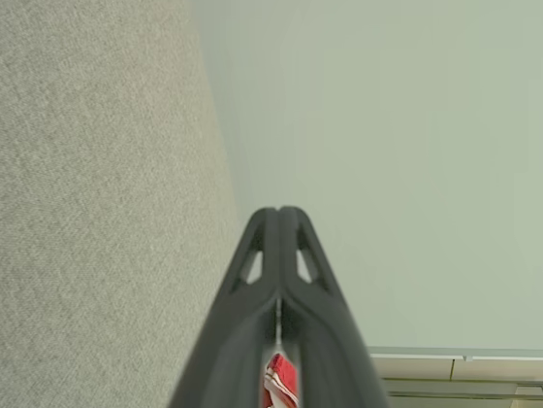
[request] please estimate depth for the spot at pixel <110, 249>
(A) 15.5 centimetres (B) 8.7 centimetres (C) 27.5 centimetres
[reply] (C)
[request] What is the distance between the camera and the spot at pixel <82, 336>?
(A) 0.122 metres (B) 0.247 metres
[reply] (B)
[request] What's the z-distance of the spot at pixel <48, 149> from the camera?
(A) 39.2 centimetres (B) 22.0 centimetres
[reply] (B)
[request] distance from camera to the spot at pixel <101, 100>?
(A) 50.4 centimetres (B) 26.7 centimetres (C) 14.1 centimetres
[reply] (B)
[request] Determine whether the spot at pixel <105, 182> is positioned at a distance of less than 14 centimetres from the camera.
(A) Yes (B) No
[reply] (B)
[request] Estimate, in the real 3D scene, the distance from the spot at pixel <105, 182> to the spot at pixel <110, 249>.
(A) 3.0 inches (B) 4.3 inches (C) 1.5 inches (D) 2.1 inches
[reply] (C)
